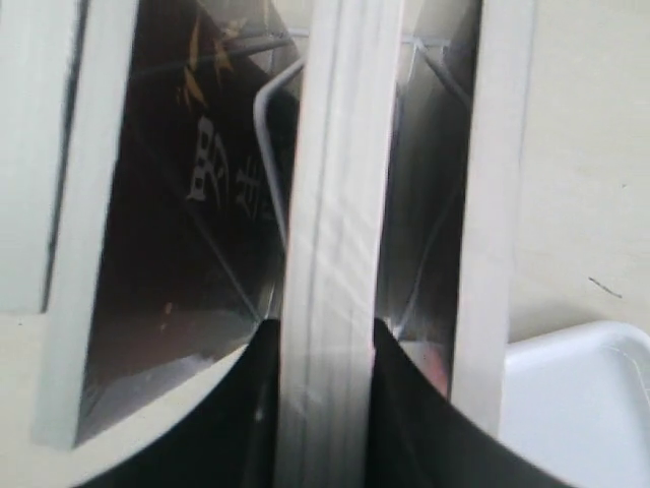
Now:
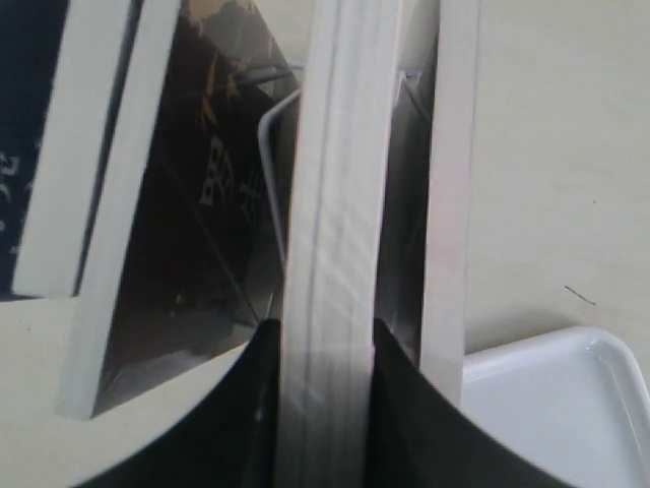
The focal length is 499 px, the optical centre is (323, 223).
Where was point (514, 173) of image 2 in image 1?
[535, 155]
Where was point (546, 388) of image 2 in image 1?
[567, 386]
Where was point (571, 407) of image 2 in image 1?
[592, 406]
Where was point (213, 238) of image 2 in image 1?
[205, 236]
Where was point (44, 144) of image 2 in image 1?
out of view
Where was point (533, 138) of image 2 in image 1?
[557, 117]
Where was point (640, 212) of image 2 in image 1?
out of view
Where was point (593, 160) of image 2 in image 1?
[622, 140]
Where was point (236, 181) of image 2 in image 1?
[231, 169]
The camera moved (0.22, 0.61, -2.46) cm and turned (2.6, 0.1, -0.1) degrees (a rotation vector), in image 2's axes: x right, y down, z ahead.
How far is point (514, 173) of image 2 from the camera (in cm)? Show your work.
Same point in image 1: (535, 155)
Lens distortion: small
With the camera's turn undone = (535, 155) rotated by (-2.6, -0.1, 0.1) degrees = (533, 178)
Shift in x = 533 − 514 = 19 px
Pixels from centre = 533 − 323 = 210 px
Depth = (focal length × move right − pixels from centre × move ahead) ÷ shift = (499 × 0.22 − 210 × (-2.46)) ÷ 19 = (109.78 − (-516.6)) ÷ 19 = 626.38 ÷ 19 = 33.0 cm
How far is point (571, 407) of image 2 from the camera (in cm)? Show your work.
Same point in image 1: (592, 406)
Lens distortion: small
With the camera's turn undone = (592, 406) rotated by (-2.6, -0.1, 0.1) degrees = (595, 432)
Shift in y = 432 − 407 = 25 px
Pixels from centre = 432 − 223 = 209 px
Depth = (focal length × move down − pixels from centre × move ahead) ÷ shift = (499 × 0.61 − 209 × (-2.46)) ÷ 25 = (304.39 − (-514.14)) ÷ 25 = 818.53 ÷ 25 = 32.7 cm
